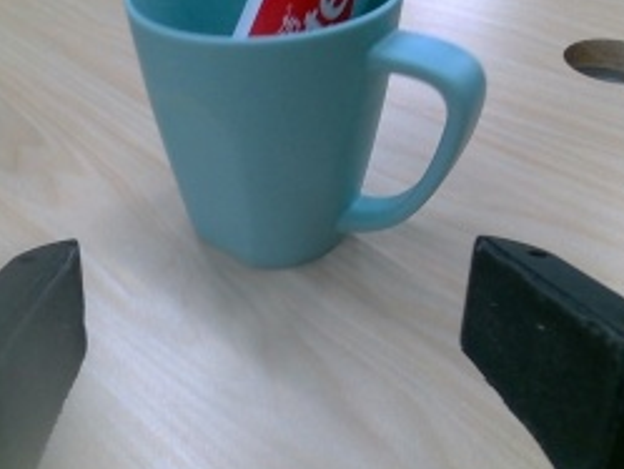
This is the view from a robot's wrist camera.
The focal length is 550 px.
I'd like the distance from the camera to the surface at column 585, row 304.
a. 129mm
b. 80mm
b
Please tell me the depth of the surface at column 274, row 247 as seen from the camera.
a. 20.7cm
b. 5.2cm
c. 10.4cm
a
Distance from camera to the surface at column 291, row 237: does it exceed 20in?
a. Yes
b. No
b
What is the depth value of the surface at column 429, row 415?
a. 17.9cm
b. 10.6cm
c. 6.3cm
a
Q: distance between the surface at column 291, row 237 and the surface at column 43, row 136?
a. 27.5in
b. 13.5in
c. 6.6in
c
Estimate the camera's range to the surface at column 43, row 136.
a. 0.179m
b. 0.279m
b
